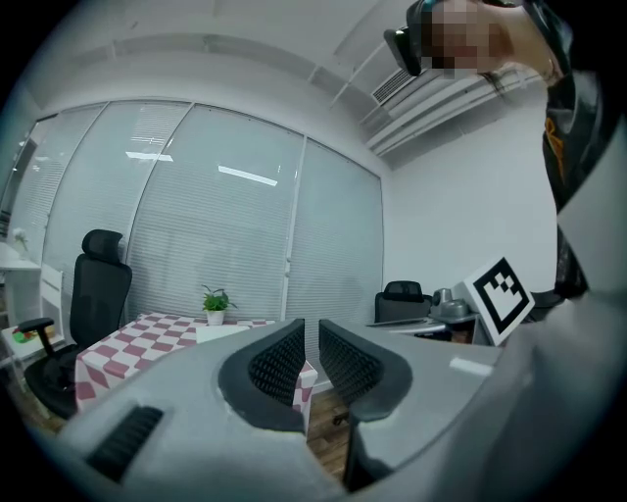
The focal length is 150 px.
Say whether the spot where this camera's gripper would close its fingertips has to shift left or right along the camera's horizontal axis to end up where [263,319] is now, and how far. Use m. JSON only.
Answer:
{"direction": "left", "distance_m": 0.362}

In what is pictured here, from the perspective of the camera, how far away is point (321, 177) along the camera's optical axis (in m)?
1.302

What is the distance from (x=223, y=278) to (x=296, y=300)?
53.1cm

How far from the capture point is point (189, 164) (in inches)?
30.56

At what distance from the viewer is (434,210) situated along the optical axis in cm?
134.1

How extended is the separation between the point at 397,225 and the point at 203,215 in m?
1.946

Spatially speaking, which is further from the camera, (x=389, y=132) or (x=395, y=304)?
(x=389, y=132)

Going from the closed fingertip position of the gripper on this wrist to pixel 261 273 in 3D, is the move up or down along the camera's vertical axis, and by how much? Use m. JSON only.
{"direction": "down", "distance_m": 0.111}

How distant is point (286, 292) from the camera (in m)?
1.020

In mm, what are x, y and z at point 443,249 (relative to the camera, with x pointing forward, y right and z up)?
(1204, 1292, -2)

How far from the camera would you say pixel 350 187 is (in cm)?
146.2

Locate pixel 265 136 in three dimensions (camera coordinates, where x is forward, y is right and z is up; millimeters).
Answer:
(1074, -429, 985)

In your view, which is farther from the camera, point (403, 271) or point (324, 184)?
point (403, 271)

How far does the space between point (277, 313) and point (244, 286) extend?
0.303m

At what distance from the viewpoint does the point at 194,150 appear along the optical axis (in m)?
0.791

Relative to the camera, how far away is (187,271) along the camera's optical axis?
2.466 feet

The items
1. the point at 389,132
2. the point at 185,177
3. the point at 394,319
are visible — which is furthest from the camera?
the point at 389,132

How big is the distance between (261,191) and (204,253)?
588 mm

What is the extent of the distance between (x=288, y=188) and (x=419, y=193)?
5.076ft

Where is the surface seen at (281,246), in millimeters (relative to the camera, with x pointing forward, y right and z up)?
(1067, -238, 20)

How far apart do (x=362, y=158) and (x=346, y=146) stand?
272mm

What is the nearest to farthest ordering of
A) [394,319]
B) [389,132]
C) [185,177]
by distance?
[185,177] < [394,319] < [389,132]

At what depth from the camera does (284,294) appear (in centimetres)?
101.4

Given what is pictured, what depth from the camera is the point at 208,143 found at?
2.762ft

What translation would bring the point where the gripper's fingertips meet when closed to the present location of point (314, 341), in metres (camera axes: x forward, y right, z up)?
(0.986, -0.001, -0.705)

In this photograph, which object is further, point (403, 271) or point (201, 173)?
point (403, 271)

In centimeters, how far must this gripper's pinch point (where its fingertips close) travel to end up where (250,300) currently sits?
96.8
